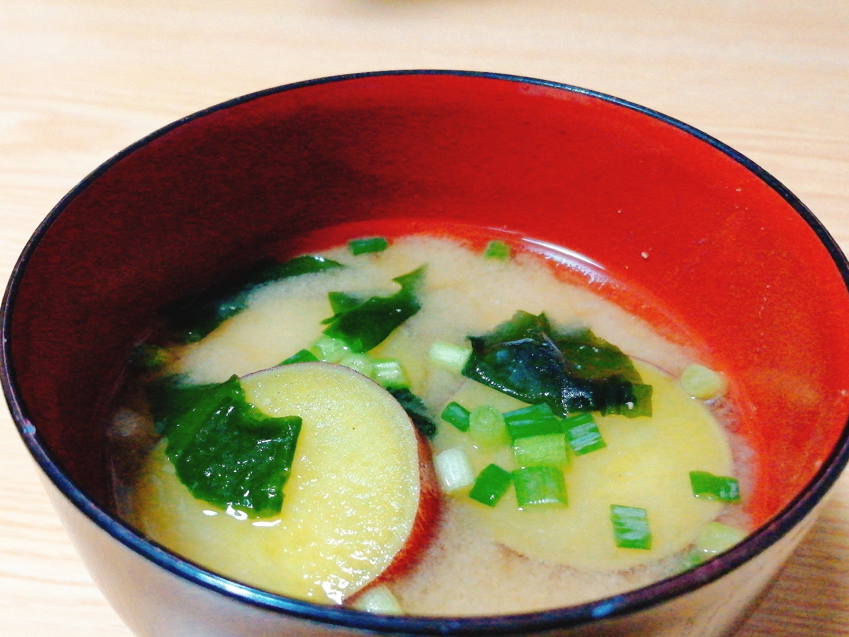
Input: If I drew a straight line from the yellow potato flesh at [610, 481] to the black bowl rim at [456, 622], how long would it be? Roughly is fine.
Output: ~3 inches
